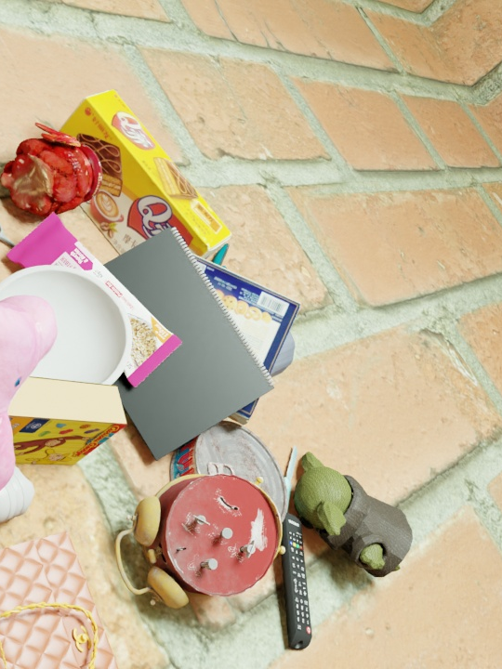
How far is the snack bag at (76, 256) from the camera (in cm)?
89.0
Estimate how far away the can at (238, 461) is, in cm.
91.4
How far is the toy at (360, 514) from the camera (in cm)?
98.5
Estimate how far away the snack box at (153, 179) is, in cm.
102.5
